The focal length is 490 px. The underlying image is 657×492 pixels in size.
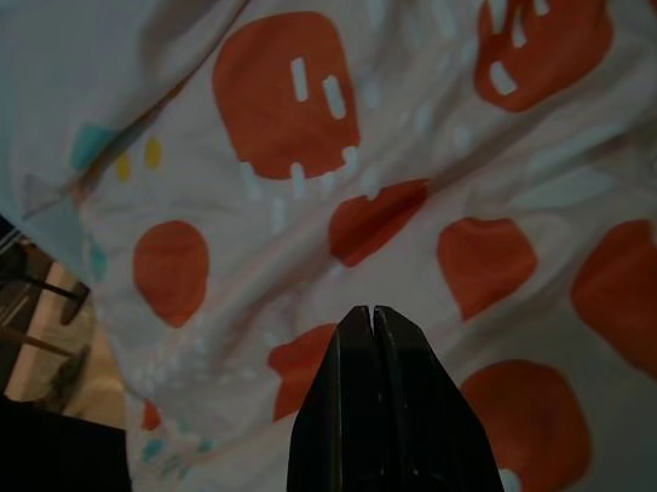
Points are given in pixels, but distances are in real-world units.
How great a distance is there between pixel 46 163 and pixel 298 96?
175 millimetres

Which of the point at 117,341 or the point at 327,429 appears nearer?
the point at 327,429

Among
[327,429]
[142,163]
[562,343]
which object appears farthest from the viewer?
[142,163]

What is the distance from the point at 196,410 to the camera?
277 mm

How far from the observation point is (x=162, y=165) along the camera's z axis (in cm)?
26.5

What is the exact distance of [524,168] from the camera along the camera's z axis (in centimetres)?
21.0

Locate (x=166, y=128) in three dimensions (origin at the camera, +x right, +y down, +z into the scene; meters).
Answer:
(-0.086, -0.062, 0.261)

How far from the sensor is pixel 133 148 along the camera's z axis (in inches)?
10.83

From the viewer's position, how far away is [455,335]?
0.641 feet

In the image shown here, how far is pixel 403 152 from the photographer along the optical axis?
0.214m

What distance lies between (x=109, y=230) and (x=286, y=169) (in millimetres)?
127

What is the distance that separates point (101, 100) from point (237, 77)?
0.082 m

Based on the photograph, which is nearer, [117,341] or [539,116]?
[539,116]

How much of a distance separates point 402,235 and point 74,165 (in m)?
0.201

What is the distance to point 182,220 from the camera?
0.269 metres

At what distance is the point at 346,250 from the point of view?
0.234 meters

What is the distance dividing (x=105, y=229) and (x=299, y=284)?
0.441 feet

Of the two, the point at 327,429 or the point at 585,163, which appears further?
the point at 585,163

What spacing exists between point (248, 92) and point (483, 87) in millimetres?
109

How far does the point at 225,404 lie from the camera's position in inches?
10.48

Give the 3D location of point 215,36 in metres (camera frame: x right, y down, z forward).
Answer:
(-0.055, -0.103, 0.242)

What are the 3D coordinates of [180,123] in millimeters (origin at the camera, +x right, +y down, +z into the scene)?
(-77, -64, 255)

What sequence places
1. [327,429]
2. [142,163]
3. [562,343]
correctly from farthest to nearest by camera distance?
[142,163]
[562,343]
[327,429]
